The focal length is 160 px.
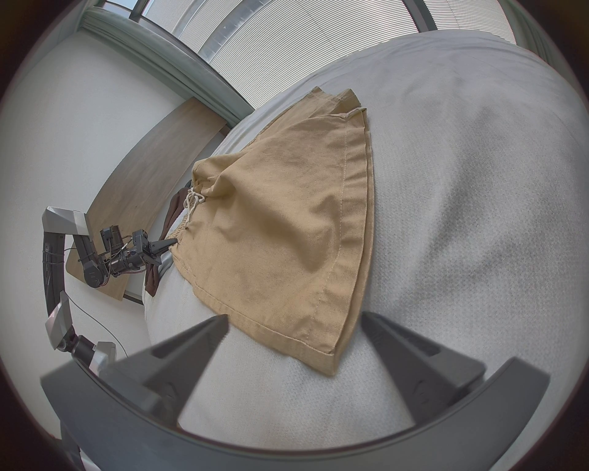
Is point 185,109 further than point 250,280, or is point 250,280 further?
point 185,109

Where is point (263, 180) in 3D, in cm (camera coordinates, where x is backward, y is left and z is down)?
(-15.6, 3.1, -5.6)

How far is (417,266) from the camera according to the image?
0.221 feet

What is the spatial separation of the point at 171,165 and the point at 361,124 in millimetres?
1170

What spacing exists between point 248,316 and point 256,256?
0.057m

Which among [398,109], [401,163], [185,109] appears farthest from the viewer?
[185,109]

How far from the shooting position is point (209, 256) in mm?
218

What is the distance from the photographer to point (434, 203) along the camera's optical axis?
0.236 feet

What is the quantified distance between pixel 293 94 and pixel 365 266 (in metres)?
0.683

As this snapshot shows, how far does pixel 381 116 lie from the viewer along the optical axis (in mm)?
131

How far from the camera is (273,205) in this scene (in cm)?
13.9

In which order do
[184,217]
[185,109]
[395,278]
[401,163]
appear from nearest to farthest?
[395,278]
[401,163]
[184,217]
[185,109]

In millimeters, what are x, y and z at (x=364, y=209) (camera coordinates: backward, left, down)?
(-102, -48, -18)

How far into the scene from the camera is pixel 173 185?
84.7 cm

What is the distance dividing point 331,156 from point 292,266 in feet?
0.366

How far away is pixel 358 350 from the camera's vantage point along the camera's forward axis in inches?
2.62

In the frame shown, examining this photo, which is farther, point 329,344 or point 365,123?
point 365,123

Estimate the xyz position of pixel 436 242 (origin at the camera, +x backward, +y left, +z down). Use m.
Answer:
(-0.065, -0.073, 0.004)

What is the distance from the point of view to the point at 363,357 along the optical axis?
6.3cm

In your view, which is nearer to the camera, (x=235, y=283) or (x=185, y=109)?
(x=235, y=283)

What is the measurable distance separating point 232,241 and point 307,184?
0.117 metres

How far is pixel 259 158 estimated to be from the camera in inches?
6.74

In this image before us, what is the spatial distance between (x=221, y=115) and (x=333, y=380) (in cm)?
160.0
